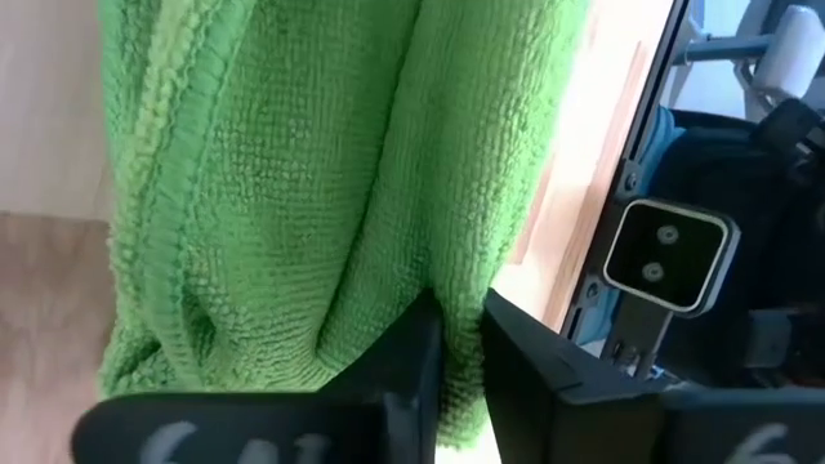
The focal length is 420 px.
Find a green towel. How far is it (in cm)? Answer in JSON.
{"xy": [330, 124], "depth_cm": 8.9}
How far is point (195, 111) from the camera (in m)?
0.069
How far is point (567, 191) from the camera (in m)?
0.180
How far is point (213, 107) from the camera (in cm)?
7.1
